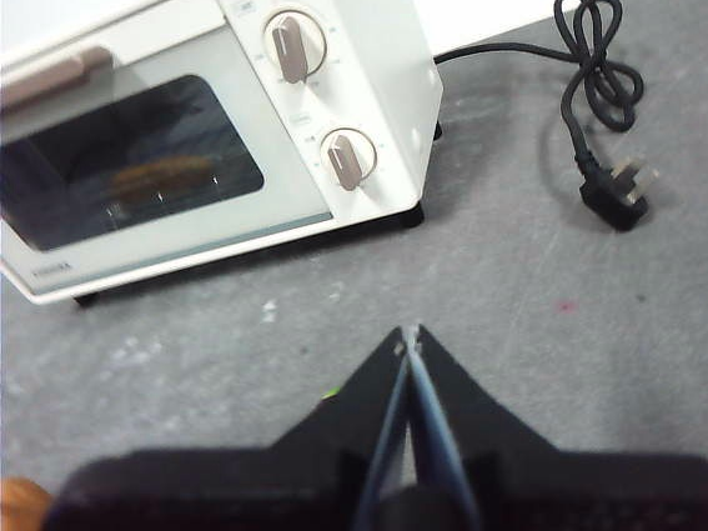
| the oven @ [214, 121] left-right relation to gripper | left |
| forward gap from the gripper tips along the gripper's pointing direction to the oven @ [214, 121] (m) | 0.246 |
